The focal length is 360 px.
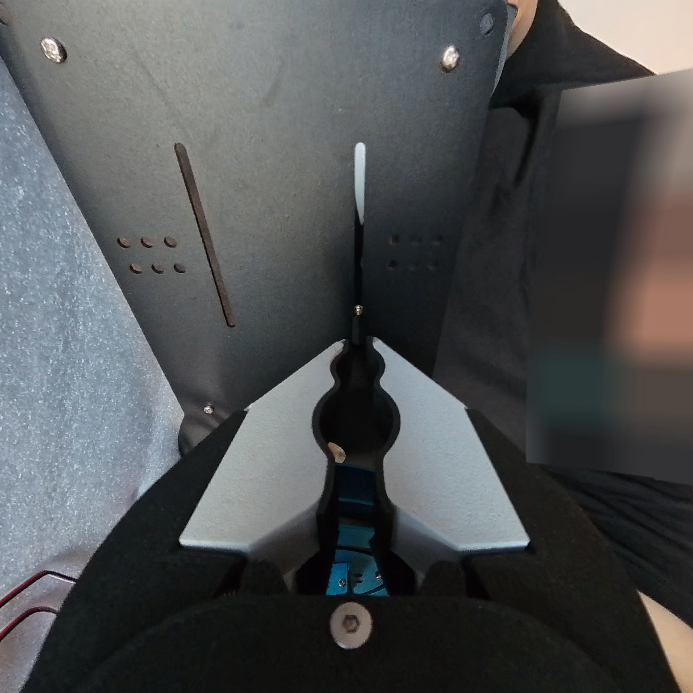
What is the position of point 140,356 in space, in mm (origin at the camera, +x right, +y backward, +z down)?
(-93, -167, 6)

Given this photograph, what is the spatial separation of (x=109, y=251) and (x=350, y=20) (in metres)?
0.11

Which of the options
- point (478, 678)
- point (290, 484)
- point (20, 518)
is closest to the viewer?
point (478, 678)

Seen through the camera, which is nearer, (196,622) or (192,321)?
(196,622)

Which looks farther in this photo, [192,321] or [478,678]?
[192,321]

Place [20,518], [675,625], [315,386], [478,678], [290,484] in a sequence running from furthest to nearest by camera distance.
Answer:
1. [675,625]
2. [20,518]
3. [315,386]
4. [290,484]
5. [478,678]

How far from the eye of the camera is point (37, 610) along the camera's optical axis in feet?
0.46

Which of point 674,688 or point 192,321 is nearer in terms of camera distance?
point 674,688

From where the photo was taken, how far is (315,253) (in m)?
0.14

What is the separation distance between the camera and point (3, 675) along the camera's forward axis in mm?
133

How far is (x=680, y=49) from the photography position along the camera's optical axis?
1.87 m

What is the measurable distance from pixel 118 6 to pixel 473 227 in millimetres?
295

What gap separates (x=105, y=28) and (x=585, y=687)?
0.534ft

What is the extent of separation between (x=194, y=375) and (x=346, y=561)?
113 millimetres

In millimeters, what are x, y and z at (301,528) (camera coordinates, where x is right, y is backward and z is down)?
(-9, -66, 35)

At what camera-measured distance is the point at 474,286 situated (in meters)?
0.34

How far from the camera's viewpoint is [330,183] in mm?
124

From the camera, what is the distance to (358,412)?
0.20 meters

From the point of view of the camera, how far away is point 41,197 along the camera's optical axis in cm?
11.8

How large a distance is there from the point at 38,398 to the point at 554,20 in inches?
16.20

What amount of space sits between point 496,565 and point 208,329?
14.0cm

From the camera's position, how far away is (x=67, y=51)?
10.3 centimetres

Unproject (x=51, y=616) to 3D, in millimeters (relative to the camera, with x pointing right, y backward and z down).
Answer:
(-124, -148, 114)
